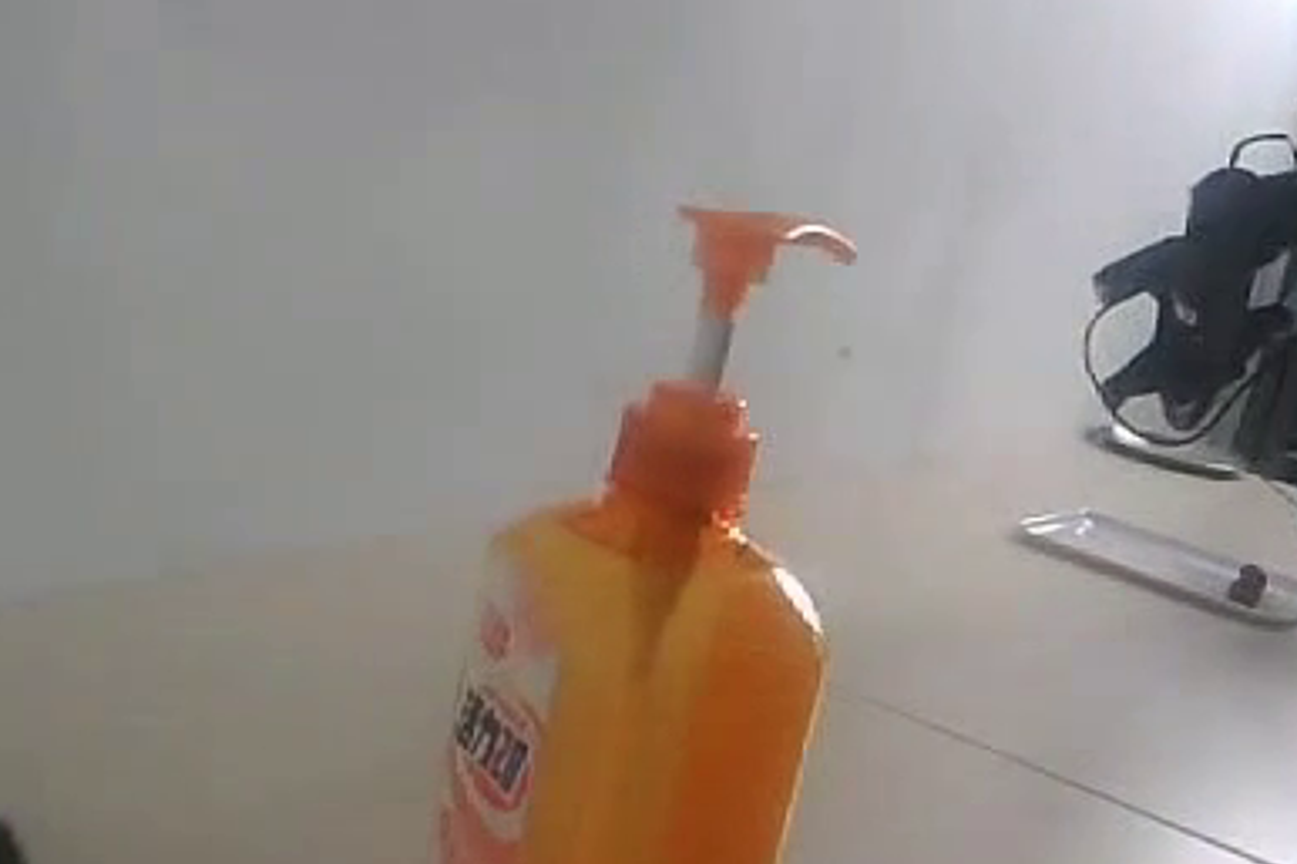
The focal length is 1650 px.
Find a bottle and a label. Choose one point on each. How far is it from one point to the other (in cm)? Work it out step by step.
Bottle: pixel (640, 684), depth ≈ 35.5 cm
Label: pixel (505, 690), depth ≈ 37.0 cm
Gap across the image ≈ 3.1 cm
Depth gap = 37.0 - 35.5 = 1.5 cm
Distance = √(gap across the image² + depth gap²) = √(3.1² + 1.5²) = 3.4 cm
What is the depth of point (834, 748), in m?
0.837
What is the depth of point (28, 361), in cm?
76.5
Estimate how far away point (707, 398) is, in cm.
35.3
